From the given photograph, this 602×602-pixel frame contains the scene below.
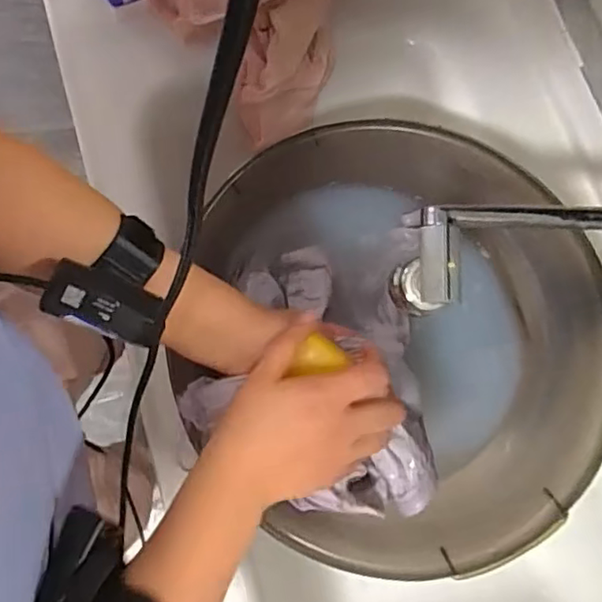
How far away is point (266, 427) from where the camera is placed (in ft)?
1.31

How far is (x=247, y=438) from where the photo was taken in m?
0.39

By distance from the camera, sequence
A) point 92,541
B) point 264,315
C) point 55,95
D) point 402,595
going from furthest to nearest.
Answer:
point 55,95, point 402,595, point 264,315, point 92,541

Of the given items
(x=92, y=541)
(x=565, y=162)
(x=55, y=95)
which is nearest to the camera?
(x=92, y=541)

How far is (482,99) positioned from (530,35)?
0.292ft

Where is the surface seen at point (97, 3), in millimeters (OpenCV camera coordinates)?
(-218, -319, 584)

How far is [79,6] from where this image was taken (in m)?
0.59

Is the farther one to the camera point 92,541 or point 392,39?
point 392,39

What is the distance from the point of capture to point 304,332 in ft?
1.42

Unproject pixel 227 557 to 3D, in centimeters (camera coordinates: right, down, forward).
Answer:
(-4.6, 15.1, 37.5)

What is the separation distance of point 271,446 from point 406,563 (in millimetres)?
174

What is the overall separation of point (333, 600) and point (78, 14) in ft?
2.27

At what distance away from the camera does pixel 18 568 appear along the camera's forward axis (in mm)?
311

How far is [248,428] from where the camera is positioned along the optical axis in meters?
0.40

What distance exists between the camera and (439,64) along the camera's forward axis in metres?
0.66

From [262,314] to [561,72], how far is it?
0.49 meters

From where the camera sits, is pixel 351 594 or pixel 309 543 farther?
pixel 351 594

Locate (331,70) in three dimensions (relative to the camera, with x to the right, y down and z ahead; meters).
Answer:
(0.033, -0.254, 0.635)

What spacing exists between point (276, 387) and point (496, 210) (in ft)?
0.65

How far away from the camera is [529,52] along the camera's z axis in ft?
2.27

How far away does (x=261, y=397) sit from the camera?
0.40 m

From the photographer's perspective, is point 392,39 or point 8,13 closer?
point 392,39

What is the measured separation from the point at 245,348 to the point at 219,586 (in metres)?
0.14
